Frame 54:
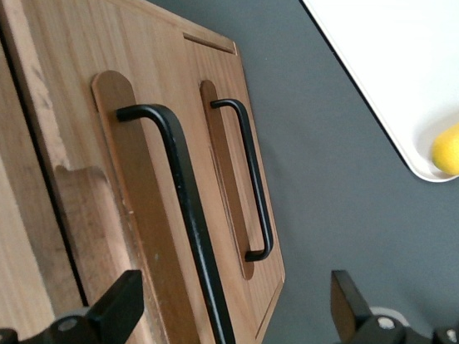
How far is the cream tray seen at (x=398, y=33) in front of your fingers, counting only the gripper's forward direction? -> 23.1 centimeters
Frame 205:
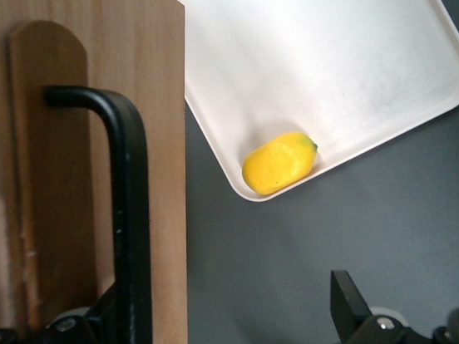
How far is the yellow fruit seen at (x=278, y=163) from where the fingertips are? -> 17.3 centimeters
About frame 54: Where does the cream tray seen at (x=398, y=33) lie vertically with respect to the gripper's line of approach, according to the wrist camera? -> 17.6 centimeters up
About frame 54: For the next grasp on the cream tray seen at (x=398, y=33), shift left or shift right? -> Right
